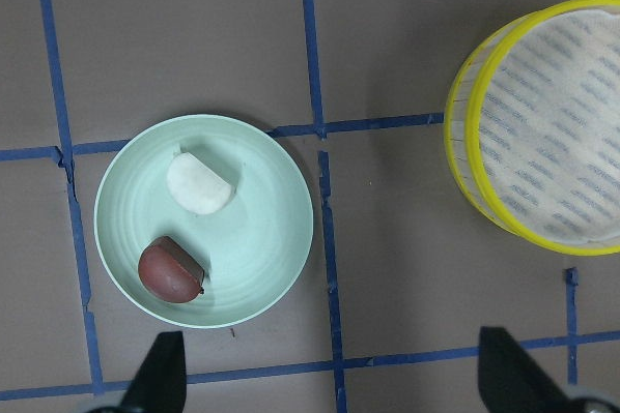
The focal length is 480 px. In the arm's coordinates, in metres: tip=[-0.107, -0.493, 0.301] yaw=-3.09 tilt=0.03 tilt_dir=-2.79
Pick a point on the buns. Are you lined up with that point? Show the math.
Buns: pixel (171, 270)
Spot straight below the gripper: (295, 200)
Gap right in the image ≈ -0.113 m
Gap up in the image ≈ -0.058 m
Image right, in the arm's axes = (cos(yaw), sin(yaw)) = (cos(-3.09), sin(-3.09)) = (-0.999, -0.052)
Image up, in the arm's axes = (-sin(yaw), cos(yaw)) = (0.052, -0.999)
Move = gap right · image right + gap up · image up = -0.113 · (-0.999, -0.052) + (-0.058) · (0.052, -0.999) = (0.110, 0.064) m
New position = tip + move = (-0.107, -0.493) + (0.110, 0.064) = (0.003, -0.429) m
Distance to move = √(0.110² + 0.064²) = 0.127 m
Lined up (within 0.02 m)? 0.127 ≥ 0.02, so no
